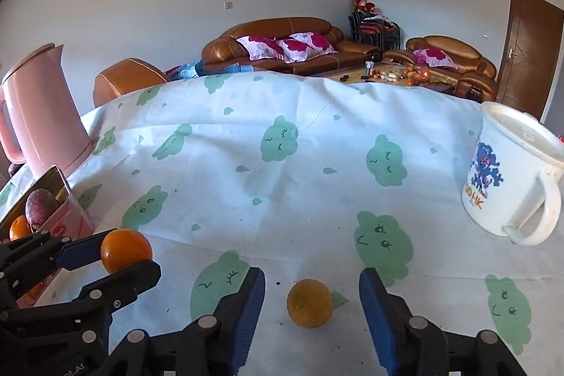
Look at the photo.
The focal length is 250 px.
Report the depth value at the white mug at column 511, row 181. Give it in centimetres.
14.5 centimetres
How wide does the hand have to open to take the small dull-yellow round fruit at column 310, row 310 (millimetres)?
26 millimetres
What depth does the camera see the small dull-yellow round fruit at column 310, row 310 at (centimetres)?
12.5 centimetres
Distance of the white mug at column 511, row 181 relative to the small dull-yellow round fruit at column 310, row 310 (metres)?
0.172 metres
